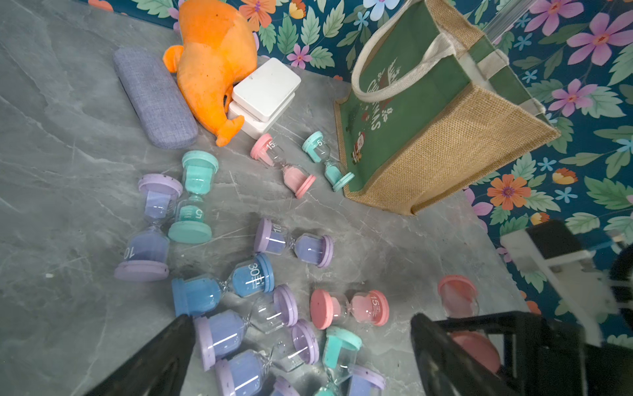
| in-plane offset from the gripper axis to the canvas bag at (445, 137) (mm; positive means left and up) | [-189, 22] |
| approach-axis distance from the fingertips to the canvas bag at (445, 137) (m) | 0.24 |
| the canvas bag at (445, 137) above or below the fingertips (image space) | above |
